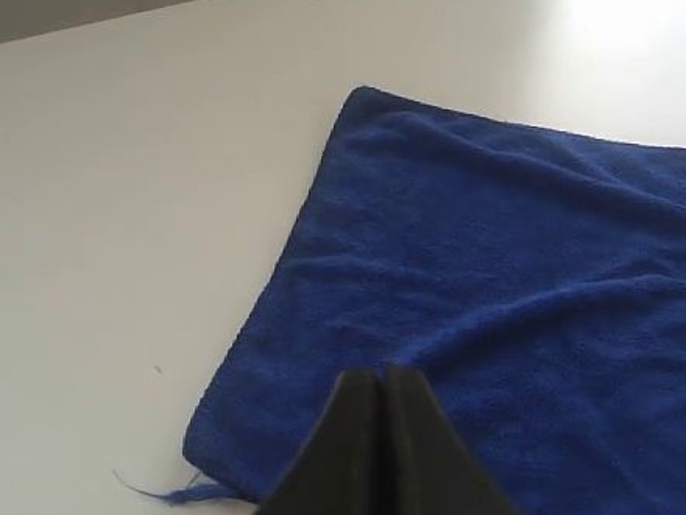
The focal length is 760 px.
Q1. Less than 17 centimeters from the camera: is that where the spot at x=456, y=248 is? True or false?
A1. false

Q2. At what distance from the camera does the spot at x=624, y=403 appear, in cm?
A2. 33.8 centimeters

Q3. What's the distance to the spot at x=14, y=19 from the camera position, in cm?
A3. 75.6 centimeters

Q4. depth from camera for the spot at x=367, y=256
Report lengths in cm.
A4. 41.8 centimeters

Q5. Distance of the spot at x=147, y=406 from the lens, in cm?
A5. 36.7 centimeters

Q6. Using depth, how far is the spot at x=317, y=69 from the spot at x=320, y=326, in cm?
A6. 26.4 centimeters

Q7. depth from camera for the spot at x=317, y=69
Report lengths in cm.
A7. 58.0 centimeters

Q8. Compute the depth of the spot at x=320, y=326 in camera coordinates. Report lengths in cm.
A8. 38.5 centimeters

